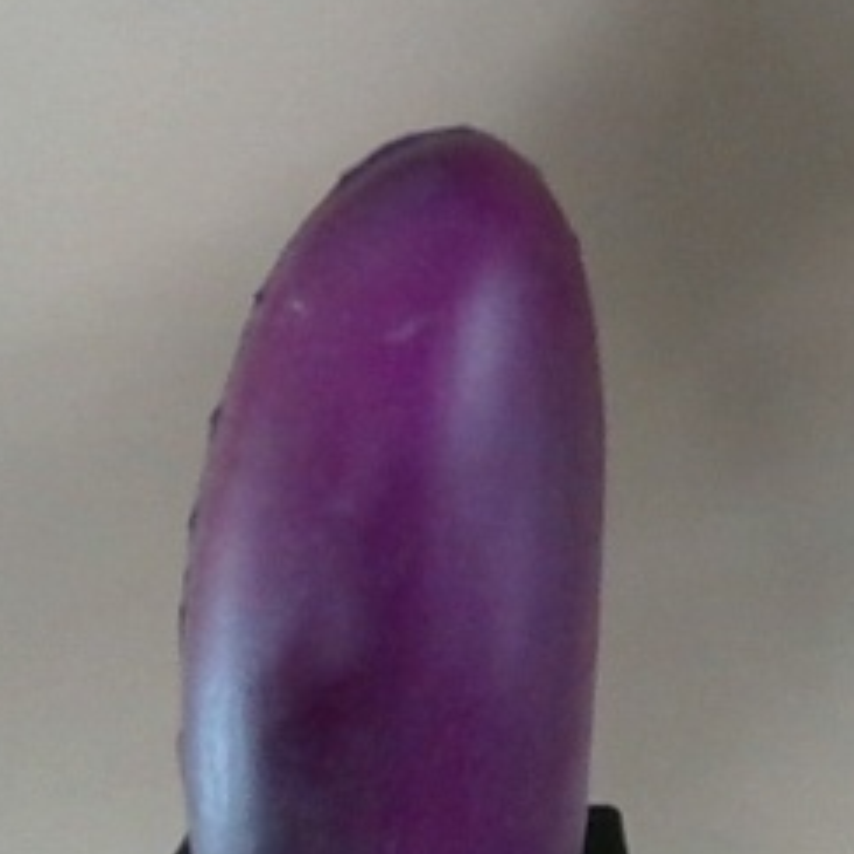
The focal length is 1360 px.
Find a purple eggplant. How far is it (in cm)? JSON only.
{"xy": [397, 523], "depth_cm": 11.1}
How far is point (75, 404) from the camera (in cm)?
31.2
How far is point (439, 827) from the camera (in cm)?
11.7
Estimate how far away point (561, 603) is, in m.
0.121
